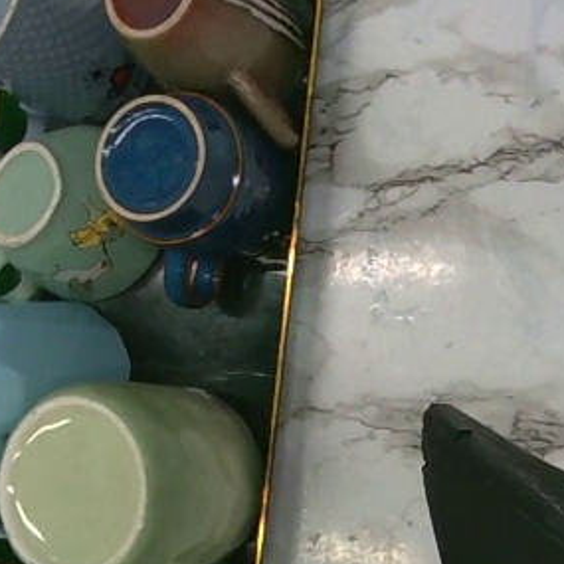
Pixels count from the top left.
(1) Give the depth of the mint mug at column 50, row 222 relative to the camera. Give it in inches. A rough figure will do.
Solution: ~14 inches
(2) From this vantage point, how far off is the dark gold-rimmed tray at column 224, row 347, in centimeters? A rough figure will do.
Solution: ~38 centimeters
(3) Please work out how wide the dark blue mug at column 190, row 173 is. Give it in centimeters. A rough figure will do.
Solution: ~7 centimeters
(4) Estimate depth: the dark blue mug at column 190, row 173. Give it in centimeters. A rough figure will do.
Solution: ~30 centimeters
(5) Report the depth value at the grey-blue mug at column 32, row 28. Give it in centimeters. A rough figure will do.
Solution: ~33 centimeters
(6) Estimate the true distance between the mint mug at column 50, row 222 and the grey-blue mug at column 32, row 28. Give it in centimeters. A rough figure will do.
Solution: ~8 centimeters
